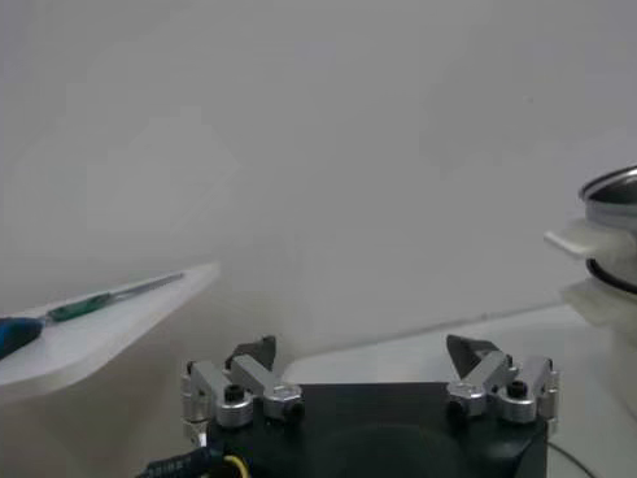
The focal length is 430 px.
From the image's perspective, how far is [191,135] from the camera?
67.4 cm

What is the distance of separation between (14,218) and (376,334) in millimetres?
638

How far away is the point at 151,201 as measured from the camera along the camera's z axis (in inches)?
27.71

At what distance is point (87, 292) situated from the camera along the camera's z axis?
0.752m

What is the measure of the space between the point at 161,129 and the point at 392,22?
0.384 meters

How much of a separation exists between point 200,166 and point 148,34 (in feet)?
0.671

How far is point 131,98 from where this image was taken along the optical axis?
0.666 meters

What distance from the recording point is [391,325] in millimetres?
732

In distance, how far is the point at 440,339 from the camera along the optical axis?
2.260 feet

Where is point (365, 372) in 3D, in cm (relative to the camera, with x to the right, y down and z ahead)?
(7.2, 20.3, 64.9)

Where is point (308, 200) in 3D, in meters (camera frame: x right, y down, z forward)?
(-0.016, -0.061, 0.687)

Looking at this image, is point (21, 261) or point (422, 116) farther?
point (21, 261)

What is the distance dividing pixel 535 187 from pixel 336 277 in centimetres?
34.8

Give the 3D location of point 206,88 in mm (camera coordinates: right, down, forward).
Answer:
(-168, -227, 655)

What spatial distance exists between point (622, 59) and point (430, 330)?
1.662 ft

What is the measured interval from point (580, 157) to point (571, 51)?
157mm

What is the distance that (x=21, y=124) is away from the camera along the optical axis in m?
0.688

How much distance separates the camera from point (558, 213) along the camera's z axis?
2.171 feet

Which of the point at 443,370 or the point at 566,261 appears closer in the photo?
the point at 443,370

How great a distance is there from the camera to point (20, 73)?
0.668 m

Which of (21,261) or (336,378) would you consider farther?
(21,261)

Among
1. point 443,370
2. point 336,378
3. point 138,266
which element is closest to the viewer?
point 443,370

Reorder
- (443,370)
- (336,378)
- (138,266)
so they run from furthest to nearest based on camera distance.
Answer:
1. (138,266)
2. (336,378)
3. (443,370)
